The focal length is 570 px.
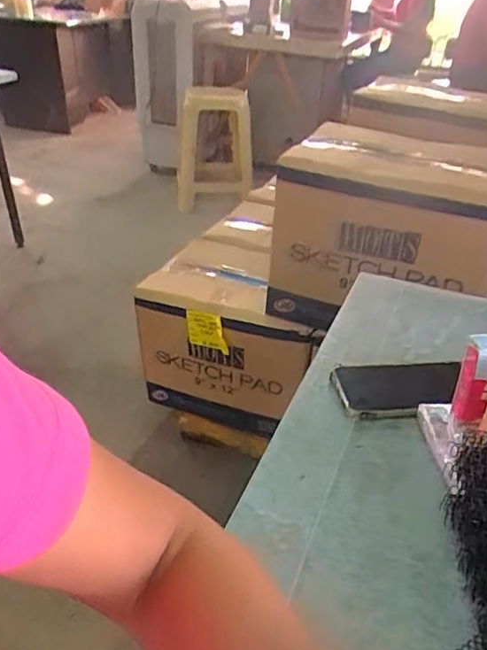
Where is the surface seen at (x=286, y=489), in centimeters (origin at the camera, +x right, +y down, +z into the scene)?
(3.7, 14.0, 47.6)

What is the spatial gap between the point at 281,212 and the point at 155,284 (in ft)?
1.442

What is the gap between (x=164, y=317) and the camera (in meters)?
1.528

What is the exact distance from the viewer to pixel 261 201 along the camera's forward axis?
2.175m

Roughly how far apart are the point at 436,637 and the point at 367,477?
0.146 meters

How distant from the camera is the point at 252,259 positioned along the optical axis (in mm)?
1665

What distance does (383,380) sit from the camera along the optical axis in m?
0.600

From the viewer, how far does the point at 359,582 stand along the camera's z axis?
397 millimetres

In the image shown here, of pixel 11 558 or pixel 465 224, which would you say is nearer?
pixel 11 558

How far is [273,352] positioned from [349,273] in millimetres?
300

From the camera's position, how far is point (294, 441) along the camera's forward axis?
0.531 metres

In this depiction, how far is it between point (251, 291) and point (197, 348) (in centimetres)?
20.9

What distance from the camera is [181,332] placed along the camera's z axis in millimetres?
1530

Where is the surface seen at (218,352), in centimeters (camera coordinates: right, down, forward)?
(-6.5, 7.4, 149.4)

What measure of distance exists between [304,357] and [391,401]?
81.0 cm

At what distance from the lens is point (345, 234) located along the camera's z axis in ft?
3.970

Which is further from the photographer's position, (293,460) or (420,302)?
(420,302)

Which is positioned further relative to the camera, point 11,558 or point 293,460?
point 293,460

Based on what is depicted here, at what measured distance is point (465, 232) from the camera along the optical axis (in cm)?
113.5

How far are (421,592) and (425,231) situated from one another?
87.3 cm

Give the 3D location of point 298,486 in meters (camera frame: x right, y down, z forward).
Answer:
(0.047, 0.138, 0.479)

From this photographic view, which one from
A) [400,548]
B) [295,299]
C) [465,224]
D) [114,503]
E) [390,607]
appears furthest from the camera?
[295,299]

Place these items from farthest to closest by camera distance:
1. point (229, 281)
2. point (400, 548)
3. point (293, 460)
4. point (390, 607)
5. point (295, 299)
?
point (229, 281), point (295, 299), point (293, 460), point (400, 548), point (390, 607)
